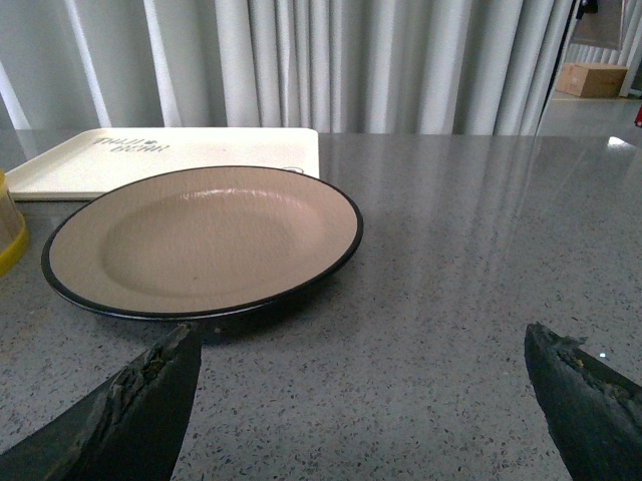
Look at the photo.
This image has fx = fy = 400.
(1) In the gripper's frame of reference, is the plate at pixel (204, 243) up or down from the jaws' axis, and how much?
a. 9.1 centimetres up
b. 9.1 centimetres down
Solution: b
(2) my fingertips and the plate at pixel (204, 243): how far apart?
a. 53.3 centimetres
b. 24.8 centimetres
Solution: b
